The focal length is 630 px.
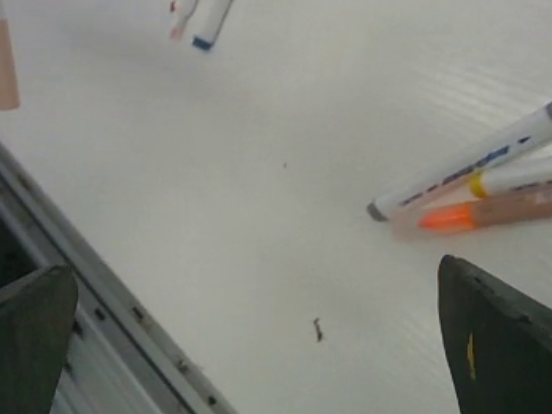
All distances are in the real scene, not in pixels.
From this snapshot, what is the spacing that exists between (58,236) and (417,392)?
1.121 ft

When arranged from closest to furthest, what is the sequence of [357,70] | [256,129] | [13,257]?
1. [357,70]
2. [256,129]
3. [13,257]

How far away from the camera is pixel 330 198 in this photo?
1.066 feet

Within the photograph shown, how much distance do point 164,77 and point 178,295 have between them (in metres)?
0.154

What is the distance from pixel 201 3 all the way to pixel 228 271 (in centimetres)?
18.4

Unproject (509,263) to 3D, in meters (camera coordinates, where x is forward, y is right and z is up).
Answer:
(0.256, 0.095, -0.023)

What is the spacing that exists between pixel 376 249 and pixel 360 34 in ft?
0.371

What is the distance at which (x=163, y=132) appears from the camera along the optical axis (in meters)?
0.433

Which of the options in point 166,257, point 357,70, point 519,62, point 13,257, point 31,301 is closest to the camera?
point 31,301

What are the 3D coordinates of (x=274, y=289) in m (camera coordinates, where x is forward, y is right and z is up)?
(0.343, -0.001, -0.044)

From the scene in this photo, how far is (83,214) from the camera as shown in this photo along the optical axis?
19.24 inches

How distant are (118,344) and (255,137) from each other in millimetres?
178

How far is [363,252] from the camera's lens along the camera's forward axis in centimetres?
30.6

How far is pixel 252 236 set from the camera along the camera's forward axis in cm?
36.0

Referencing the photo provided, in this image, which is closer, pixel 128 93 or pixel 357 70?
pixel 357 70

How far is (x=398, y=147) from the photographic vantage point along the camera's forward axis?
30.1cm

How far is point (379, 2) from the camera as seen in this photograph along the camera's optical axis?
320 millimetres

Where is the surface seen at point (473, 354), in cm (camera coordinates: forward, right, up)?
(12.3, 3.8, -2.9)

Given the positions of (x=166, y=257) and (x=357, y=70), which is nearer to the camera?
(x=357, y=70)

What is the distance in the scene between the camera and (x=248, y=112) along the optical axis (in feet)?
1.233

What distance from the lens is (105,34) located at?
19.82 inches

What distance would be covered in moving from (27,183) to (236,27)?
0.920 feet

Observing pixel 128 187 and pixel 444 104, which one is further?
pixel 128 187
